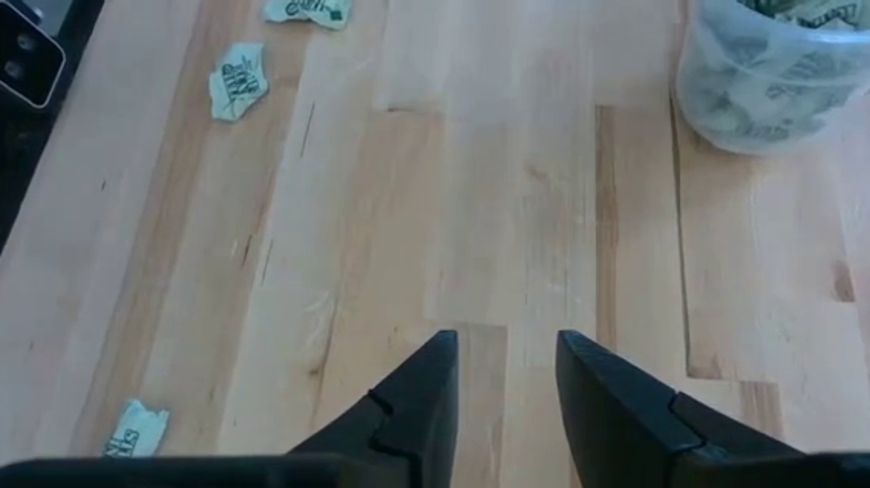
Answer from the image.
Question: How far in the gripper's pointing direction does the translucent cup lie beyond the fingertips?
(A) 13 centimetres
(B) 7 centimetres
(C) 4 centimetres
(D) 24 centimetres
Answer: A

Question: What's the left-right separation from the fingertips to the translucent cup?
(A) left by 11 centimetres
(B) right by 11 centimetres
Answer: B

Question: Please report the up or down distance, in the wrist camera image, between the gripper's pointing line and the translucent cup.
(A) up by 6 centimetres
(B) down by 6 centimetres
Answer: A

